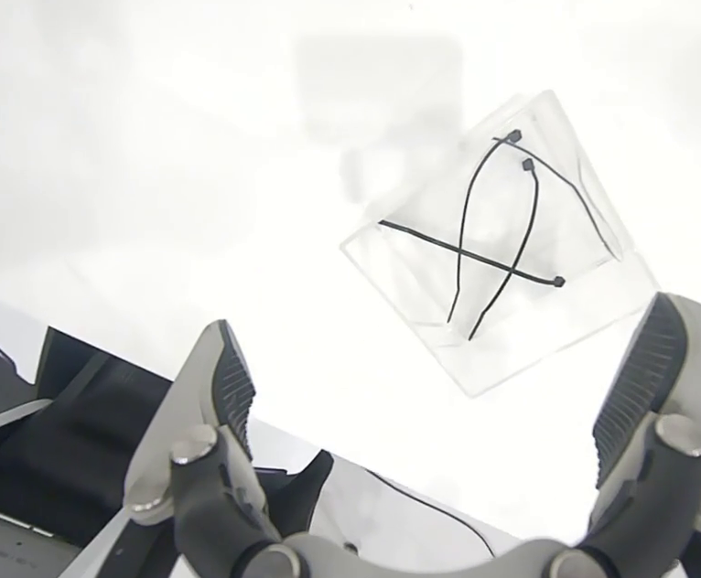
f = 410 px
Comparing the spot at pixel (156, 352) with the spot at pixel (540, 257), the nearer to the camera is the spot at pixel (540, 257).
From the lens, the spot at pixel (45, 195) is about 23.2 cm away.
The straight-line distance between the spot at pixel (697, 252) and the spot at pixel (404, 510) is 136.7 cm.
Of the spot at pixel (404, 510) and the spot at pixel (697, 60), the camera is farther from the spot at pixel (404, 510).
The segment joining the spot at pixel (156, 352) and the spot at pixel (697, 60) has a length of 30.3 cm.
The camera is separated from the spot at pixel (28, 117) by 21.6 cm.
